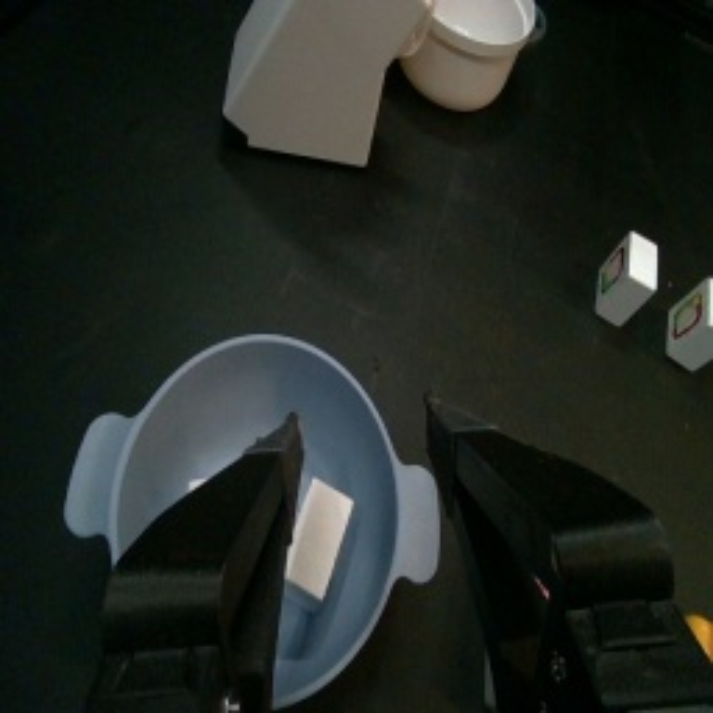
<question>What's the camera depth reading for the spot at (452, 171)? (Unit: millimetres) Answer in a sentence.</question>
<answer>The estimated depth of the spot at (452, 171) from the camera is 367 millimetres.</answer>
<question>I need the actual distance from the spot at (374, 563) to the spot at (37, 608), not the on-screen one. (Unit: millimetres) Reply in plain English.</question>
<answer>Straight-line distance, the spot at (374, 563) to the spot at (37, 608): 166 millimetres.</answer>
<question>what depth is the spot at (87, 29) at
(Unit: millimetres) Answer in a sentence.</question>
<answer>The spot at (87, 29) has a depth from the camera of 352 millimetres.</answer>
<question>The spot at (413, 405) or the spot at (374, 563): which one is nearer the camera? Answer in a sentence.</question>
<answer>Between the spot at (413, 405) and the spot at (374, 563), the one closer to the camera is the spot at (374, 563).</answer>
